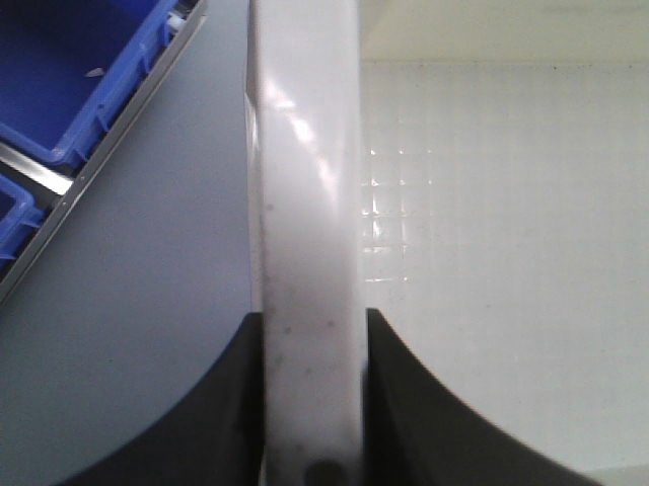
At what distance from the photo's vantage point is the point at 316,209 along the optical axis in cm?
8.3

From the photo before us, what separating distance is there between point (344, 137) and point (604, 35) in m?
0.33

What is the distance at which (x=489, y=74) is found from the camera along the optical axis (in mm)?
350

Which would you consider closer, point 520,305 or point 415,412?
point 415,412

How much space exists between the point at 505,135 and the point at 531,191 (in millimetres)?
38

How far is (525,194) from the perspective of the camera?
0.959 feet

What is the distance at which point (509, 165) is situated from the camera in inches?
11.59

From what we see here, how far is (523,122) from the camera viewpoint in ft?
1.03

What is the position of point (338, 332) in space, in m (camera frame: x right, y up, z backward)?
(0.005, -0.019, -0.084)

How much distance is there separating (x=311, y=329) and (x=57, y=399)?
1.04 metres

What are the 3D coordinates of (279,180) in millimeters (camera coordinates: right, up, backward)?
(-5, 7, -83)

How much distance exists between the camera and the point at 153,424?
0.249 ft

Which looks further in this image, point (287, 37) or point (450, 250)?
point (450, 250)

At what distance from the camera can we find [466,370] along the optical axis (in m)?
0.30

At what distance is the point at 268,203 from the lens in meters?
0.08

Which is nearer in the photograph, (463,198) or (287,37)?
(287,37)
